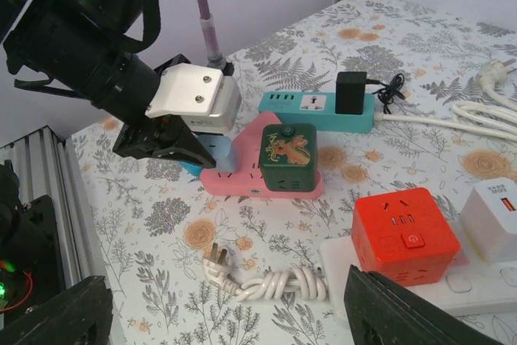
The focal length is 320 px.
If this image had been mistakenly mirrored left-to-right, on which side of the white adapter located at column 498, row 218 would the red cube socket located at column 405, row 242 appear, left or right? Right
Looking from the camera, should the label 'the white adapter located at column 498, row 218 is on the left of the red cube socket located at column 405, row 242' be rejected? Yes
